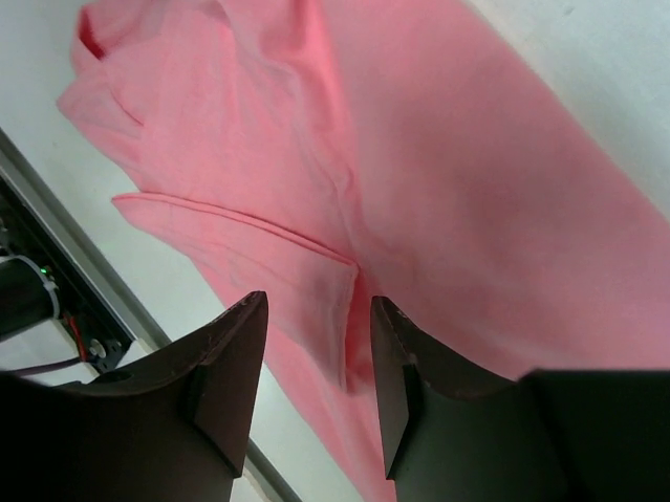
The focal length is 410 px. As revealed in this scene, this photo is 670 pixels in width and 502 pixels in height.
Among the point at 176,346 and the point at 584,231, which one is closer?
the point at 176,346

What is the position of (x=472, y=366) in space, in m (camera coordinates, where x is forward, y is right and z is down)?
(0.081, 0.027, 0.023)

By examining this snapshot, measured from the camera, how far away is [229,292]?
0.827 feet

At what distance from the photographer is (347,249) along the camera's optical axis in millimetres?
190

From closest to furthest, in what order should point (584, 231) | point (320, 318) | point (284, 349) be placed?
point (584, 231), point (320, 318), point (284, 349)

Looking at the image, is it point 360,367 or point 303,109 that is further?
point 360,367

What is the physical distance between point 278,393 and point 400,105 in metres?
0.202

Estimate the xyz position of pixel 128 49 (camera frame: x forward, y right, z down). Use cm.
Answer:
(22.5, -11.3, -11.0)

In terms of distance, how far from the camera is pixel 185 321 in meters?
0.302

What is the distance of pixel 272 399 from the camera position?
0.281 meters

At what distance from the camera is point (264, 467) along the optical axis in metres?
0.325

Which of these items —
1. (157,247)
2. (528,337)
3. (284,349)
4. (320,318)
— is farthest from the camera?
(157,247)

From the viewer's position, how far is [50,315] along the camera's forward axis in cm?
37.6

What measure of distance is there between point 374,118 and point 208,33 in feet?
0.311

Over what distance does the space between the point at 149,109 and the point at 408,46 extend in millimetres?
155

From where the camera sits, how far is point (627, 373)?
0.035 meters

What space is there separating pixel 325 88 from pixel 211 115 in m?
0.071

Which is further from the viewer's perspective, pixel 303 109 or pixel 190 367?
pixel 303 109

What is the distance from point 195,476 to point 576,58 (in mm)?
152

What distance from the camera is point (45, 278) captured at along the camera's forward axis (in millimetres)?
364

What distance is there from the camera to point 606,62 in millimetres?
125

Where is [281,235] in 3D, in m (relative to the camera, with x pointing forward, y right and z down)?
(0.209, -0.027, -0.008)

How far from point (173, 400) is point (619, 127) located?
14.7cm
